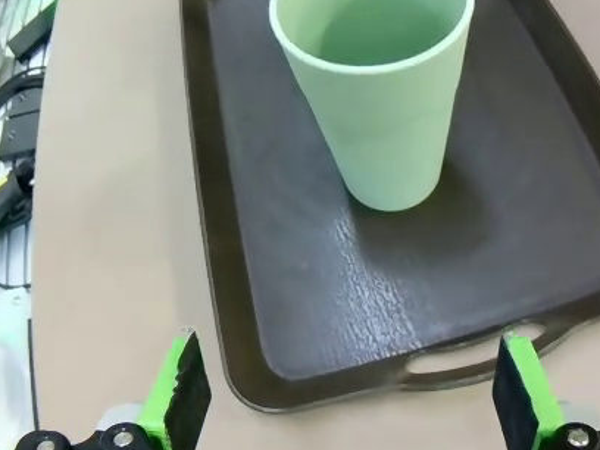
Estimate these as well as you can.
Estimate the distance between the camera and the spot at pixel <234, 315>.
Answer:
0.323m
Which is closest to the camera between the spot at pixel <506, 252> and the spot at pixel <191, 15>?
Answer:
The spot at pixel <506, 252>
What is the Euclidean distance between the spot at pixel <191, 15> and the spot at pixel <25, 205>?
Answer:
0.325m
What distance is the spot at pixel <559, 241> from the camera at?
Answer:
0.310m
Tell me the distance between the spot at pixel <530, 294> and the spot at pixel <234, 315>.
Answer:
0.181m
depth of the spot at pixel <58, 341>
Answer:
0.363m
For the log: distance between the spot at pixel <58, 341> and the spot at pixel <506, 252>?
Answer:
0.319m
